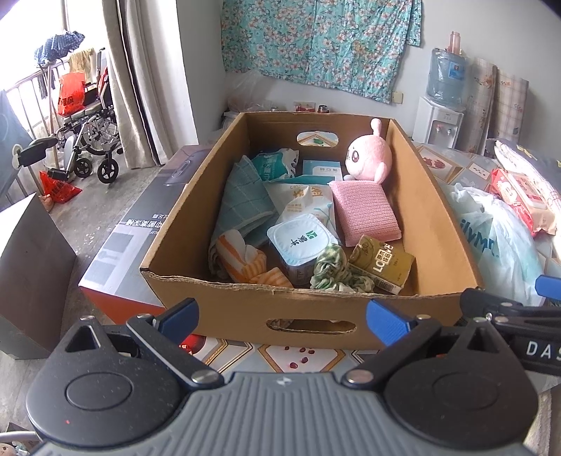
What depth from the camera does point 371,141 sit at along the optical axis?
415 millimetres

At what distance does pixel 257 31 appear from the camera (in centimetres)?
134.0

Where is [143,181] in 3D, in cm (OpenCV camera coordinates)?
(-82.8, -34.5, 136.1)

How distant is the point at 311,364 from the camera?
0.257 metres

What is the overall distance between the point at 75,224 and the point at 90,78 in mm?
1187

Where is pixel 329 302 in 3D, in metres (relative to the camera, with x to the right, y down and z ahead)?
(0.035, 0.047, 0.194)

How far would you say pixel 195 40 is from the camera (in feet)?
3.678

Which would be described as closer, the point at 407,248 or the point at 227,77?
the point at 407,248

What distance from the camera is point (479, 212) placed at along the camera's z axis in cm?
27.9

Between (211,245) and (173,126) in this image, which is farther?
(173,126)

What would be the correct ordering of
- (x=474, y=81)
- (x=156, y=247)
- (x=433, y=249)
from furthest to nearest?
(x=474, y=81), (x=433, y=249), (x=156, y=247)

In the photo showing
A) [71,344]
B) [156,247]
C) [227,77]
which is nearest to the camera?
[71,344]

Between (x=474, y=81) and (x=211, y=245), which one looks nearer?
(x=211, y=245)

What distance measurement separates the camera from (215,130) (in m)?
1.626

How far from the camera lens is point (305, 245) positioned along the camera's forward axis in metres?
0.298

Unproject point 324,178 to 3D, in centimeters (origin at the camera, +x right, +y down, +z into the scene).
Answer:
(6.6, -10.1, 42.1)

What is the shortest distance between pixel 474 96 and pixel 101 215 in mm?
2396

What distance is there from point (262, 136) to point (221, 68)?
1481 mm

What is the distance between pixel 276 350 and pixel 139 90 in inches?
59.99

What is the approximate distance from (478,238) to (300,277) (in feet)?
0.745

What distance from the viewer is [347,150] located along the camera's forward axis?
491mm

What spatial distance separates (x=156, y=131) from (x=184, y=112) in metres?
0.196

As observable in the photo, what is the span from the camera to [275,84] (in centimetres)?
162.2
